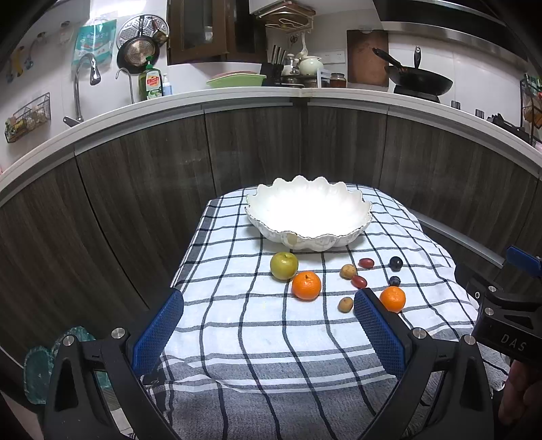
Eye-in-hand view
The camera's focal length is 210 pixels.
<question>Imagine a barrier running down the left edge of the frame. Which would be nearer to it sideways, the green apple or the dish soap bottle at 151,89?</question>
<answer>the dish soap bottle</answer>
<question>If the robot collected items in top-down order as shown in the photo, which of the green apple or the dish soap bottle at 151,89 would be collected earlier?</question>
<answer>the dish soap bottle</answer>
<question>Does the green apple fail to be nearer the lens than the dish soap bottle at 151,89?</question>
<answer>no</answer>
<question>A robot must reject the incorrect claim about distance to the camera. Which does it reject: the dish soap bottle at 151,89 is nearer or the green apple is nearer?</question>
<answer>the dish soap bottle is nearer</answer>
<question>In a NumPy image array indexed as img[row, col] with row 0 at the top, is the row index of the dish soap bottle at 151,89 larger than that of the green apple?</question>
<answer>no</answer>
